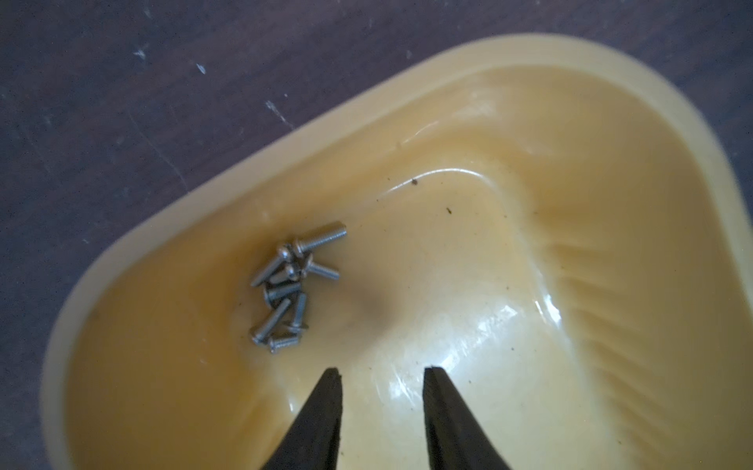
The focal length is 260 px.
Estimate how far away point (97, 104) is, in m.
0.116
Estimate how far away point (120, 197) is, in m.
0.120
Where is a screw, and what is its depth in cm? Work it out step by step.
Pixel: (260, 333)
Edge pixels: (252, 341), (290, 305)
Span in pixels = sqrt((290 - 252)**2 + (341 - 305)**2) = 52 px
Real span ~ 2.4 cm
Distance = focal length * real span / span in pixels = 260 * 2.4 / 52 = 12.0 cm
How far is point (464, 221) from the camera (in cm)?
12.1
